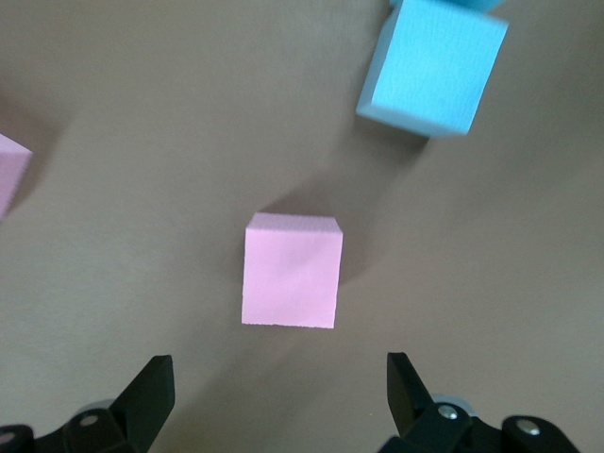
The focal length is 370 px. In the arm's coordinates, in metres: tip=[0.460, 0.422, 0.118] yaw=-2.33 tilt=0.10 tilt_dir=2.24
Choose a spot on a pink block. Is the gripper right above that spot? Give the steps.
Pink block: pixel (293, 250)
Spot straight below the gripper: (287, 303)
Error right in the picture ≈ 0.004 m
Error up in the picture ≈ 0.034 m
Picture right, in the arm's axes = (cos(yaw), sin(yaw)) = (cos(-2.33), sin(-2.33)) = (-0.688, -0.725)
Picture up, in the arm's axes = (-sin(yaw), cos(yaw)) = (0.725, -0.688)
Move = error right · picture right + error up · picture up = 0.004 · (-0.688, -0.725) + 0.034 · (0.725, -0.688) = (0.022, -0.026) m
Target = tip + move = (0.460, 0.422) + (0.022, -0.026) = (0.482, 0.396) m
Length of the move = √(0.022² + (-0.026)²) = 0.034 m
Lined up (within 0.02 m)? 0.034 ≥ 0.02, so no
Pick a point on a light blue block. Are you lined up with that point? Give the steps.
Light blue block: pixel (437, 49)
Spot straight below the gripper: (287, 303)
Error right in the picture ≈ 0.086 m
Error up in the picture ≈ 0.145 m
Picture right, in the arm's axes = (cos(yaw), sin(yaw)) = (cos(-2.33), sin(-2.33)) = (-0.688, -0.725)
Picture up, in the arm's axes = (-sin(yaw), cos(yaw)) = (0.725, -0.688)
Move = error right · picture right + error up · picture up = 0.086 · (-0.688, -0.725) + 0.145 · (0.725, -0.688) = (0.046, -0.162) m
Target = tip + move = (0.460, 0.422) + (0.046, -0.162) = (0.506, 0.260) m
Length of the move = √(0.046² + (-0.162)²) = 0.168 m
Lined up (within 0.02 m)? 0.168 ≥ 0.02, so no
